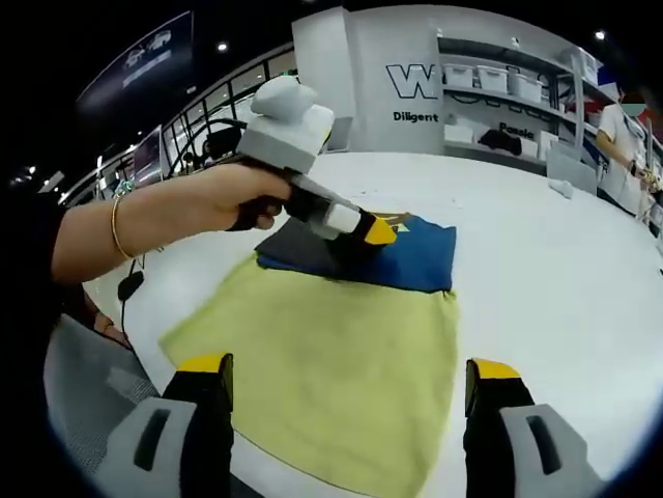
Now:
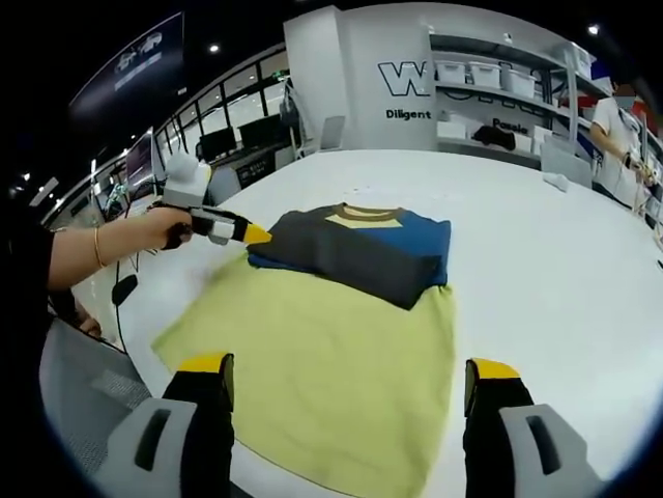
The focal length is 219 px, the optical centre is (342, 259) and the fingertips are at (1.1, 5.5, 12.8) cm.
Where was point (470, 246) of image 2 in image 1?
[475, 252]
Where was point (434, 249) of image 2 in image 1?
[439, 254]
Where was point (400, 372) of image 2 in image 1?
[403, 373]
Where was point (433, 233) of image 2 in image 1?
[439, 239]
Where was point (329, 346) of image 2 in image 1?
[336, 345]
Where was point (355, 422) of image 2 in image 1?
[359, 420]
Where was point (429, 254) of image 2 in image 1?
[434, 259]
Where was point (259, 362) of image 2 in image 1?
[266, 359]
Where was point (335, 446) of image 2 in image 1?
[338, 442]
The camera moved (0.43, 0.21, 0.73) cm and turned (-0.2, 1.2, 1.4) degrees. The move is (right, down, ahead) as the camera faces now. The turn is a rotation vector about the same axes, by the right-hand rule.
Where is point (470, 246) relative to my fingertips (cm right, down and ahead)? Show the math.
Same point in image 1: (475, 252)
Lens distortion: too large to triangulate
Estimated depth ≈ 30.1 cm
Right of the camera ≈ 20.0 cm
Down from the camera ≈ -2.0 cm
From the fingertips = (right, down, depth) − fingertips = (20.0, -2.0, 30.1) − (1.1, 5.5, 12.8) = (18.9, -7.5, 17.3) cm
Between the fingers? no
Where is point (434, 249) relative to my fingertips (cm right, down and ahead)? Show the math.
Same point in image 1: (439, 254)
Lens distortion: small
Without the rotation = (439, 254) rotated by (0.2, -1.2, -1.4) degrees = (433, 251)
Parallax in y = 251 − 249 = 2 px, too small to triangulate
Estimated depth ≈ 29.5 cm
Right of the camera ≈ 13.2 cm
Down from the camera ≈ -1.4 cm
From the fingertips = (right, down, depth) − fingertips = (13.2, -1.4, 29.5) − (1.1, 5.5, 12.8) = (12.1, -6.9, 16.7) cm
Between the fingers? no
